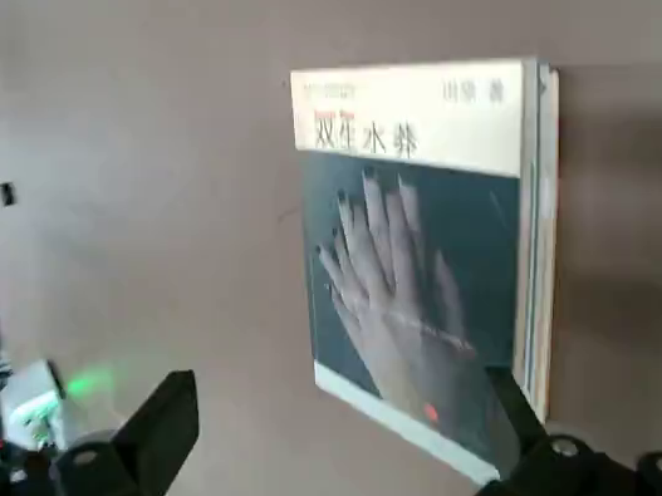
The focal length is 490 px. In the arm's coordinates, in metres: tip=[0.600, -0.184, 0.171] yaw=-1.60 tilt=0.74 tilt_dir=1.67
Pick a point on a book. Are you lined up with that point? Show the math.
Book: pixel (428, 160)
Going straight down, the gripper lands at: (503, 279)
Gap right in the image ≈ -0.045 m
Gap up in the image ≈ 0.055 m
Image right, in the arm's axes = (cos(yaw), sin(yaw)) = (cos(-1.60), sin(-1.60)) = (-0.029, -1.000)
Image up, in the arm's axes = (-sin(yaw), cos(yaw)) = (1.000, -0.029)
Move = gap right × image right + gap up × image up = -0.045 × (-0.029, -1.000) + 0.055 × (1.000, -0.029) = (0.056, 0.043) m
Goal = tip + move = (0.600, -0.184) + (0.056, 0.043) = (0.656, -0.141) m
Length of the move = √(0.056² + 0.043²) = 0.071 m
Lined up (within 0.02 m)? 0.071 ≥ 0.02, so no
